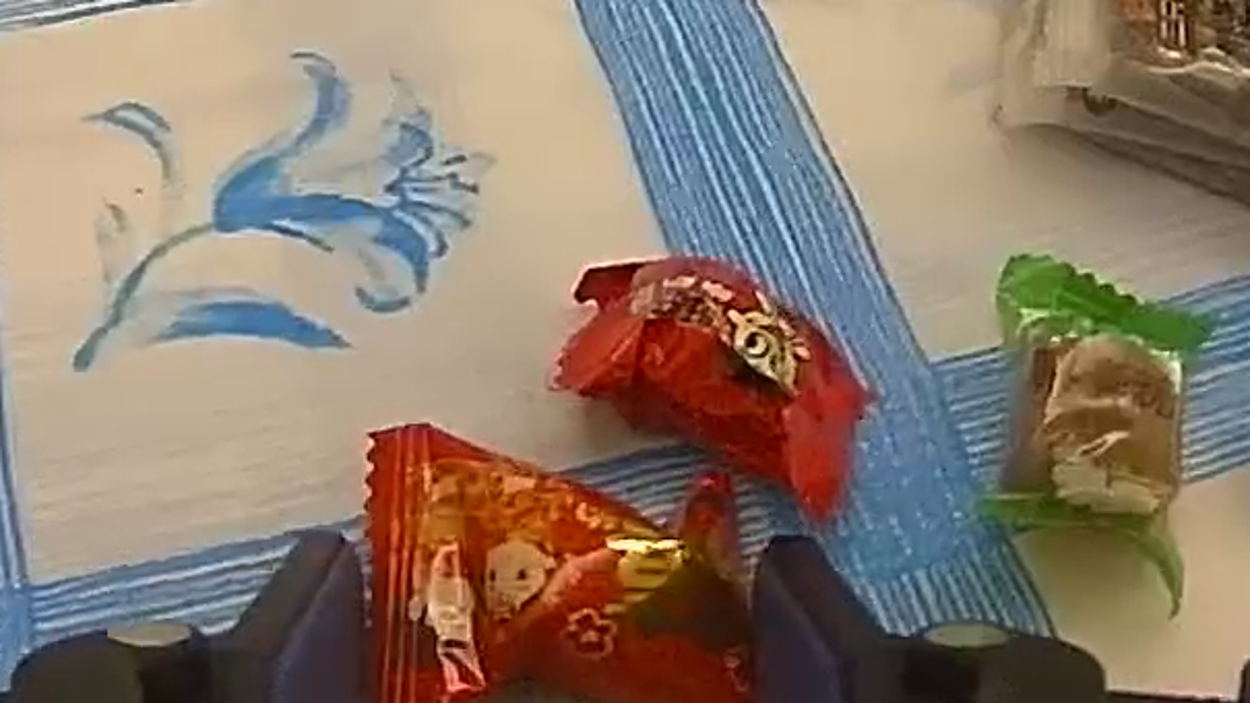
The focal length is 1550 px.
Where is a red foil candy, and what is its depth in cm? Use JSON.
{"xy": [689, 344], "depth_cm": 17.7}
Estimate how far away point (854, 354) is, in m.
0.197
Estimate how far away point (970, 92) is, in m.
0.228
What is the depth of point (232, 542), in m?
0.176
